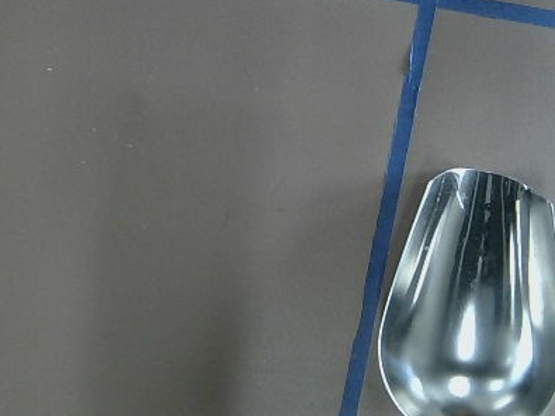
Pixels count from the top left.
Looking through the camera, the surface at (107, 346) is about 0.40 m away.
The surface at (224, 271) lies at roughly 0.39 m from the camera.
The camera sees the surface at (68, 409) at a depth of 0.40 m.
Taking depth into account, the surface at (85, 182) and the surface at (343, 404) are 0.20 m apart.
